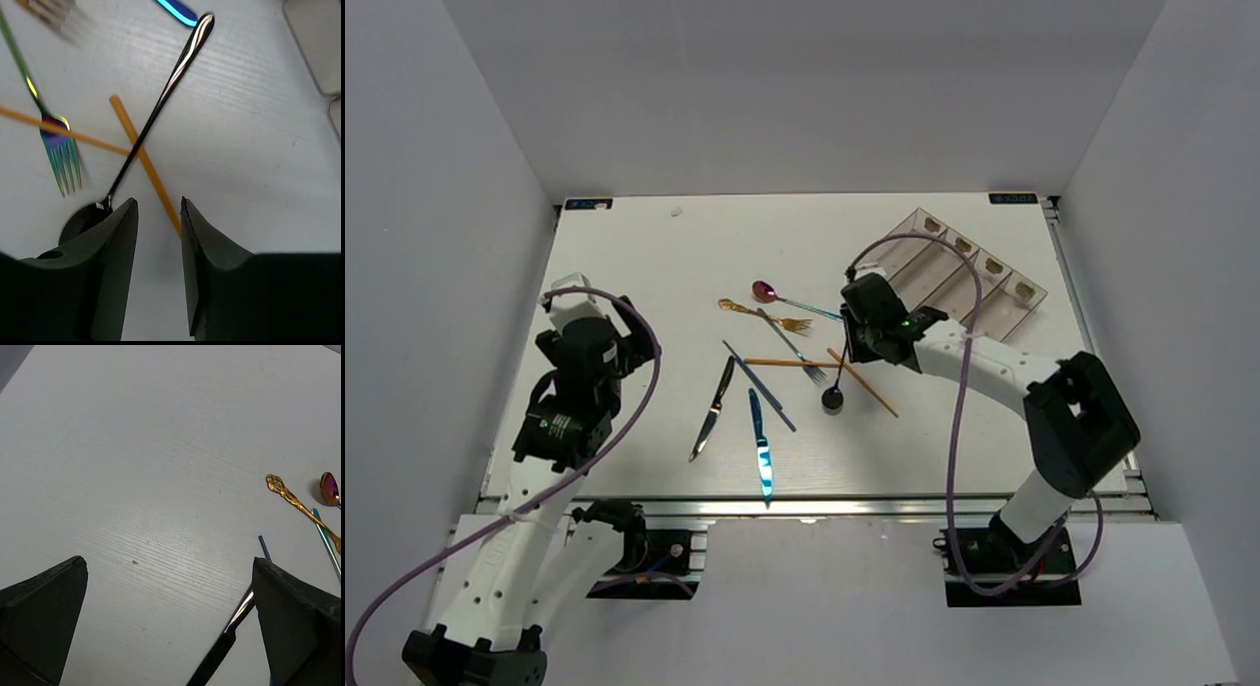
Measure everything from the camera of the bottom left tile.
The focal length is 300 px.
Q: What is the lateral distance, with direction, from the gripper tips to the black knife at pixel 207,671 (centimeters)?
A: right: 3.9
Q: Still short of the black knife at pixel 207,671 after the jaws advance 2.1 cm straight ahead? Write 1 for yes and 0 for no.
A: 0
